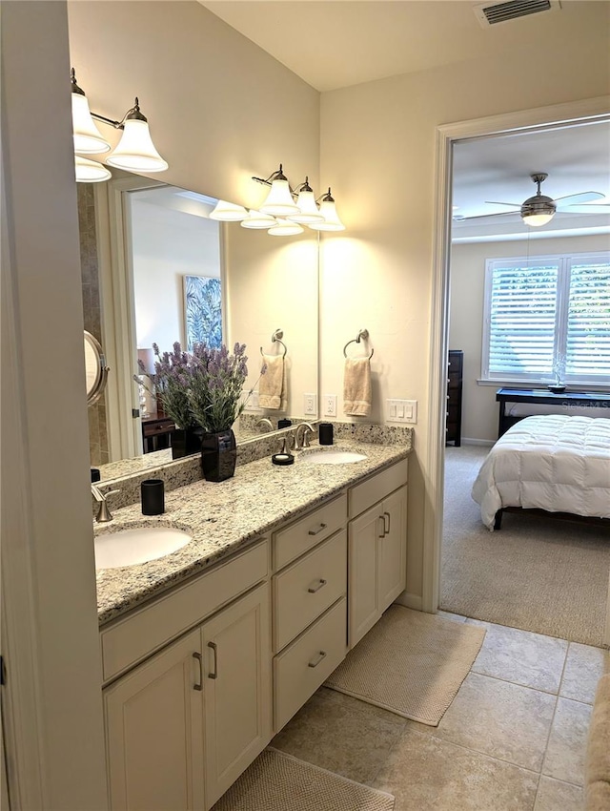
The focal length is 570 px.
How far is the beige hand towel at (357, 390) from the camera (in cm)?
299.6
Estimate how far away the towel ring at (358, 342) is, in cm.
302.7
